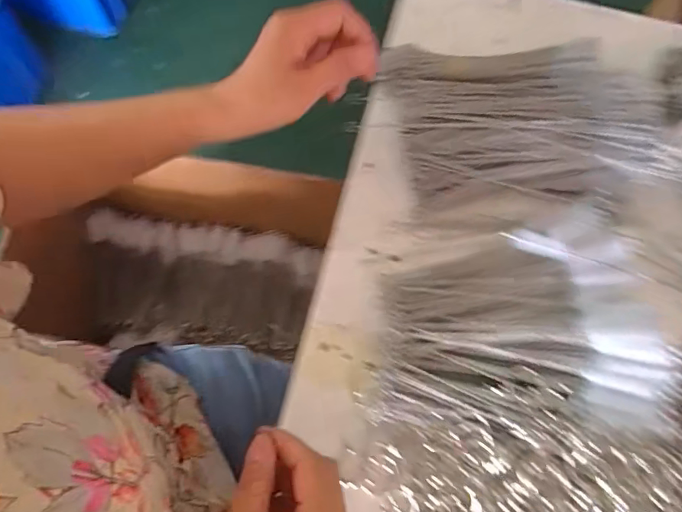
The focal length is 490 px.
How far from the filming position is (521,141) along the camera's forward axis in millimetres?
429

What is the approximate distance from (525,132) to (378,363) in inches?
9.40

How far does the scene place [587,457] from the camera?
1.067 feet

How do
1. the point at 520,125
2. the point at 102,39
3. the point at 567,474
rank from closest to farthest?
the point at 567,474, the point at 520,125, the point at 102,39

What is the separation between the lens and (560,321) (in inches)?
14.61

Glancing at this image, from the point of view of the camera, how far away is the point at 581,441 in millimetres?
330

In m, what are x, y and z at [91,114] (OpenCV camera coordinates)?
(-0.179, -0.102, 0.370)

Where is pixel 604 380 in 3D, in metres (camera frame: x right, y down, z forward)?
(0.190, 0.090, 0.345)

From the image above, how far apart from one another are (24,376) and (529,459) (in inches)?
12.17

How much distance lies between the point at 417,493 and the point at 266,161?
53.2 centimetres

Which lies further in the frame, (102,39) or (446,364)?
(102,39)

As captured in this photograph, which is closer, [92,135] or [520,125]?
[92,135]

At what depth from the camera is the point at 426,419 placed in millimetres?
361

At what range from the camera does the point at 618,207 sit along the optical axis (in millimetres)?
435

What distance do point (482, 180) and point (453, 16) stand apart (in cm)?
21.5

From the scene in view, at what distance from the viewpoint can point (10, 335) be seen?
25.4cm

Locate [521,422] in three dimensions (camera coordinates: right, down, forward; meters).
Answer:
(0.130, 0.120, 0.347)

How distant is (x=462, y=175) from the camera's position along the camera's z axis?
43.0cm

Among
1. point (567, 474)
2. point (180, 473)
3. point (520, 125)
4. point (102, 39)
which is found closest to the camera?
point (567, 474)

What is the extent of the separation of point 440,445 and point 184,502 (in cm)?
18.5

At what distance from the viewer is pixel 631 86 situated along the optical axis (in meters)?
0.448

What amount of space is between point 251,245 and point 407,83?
0.579 meters

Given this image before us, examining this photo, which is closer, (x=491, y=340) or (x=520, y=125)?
(x=491, y=340)
